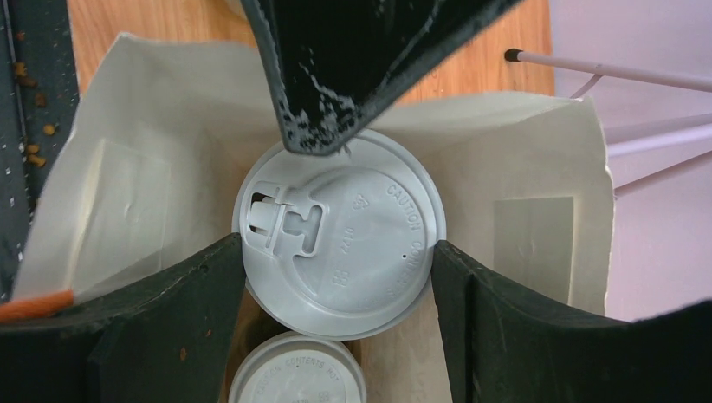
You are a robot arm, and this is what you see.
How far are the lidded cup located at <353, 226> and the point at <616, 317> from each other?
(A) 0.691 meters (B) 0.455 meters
A
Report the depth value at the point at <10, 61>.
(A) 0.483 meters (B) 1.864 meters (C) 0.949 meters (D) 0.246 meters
D
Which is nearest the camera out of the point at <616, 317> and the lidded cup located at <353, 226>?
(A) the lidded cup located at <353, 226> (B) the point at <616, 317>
A
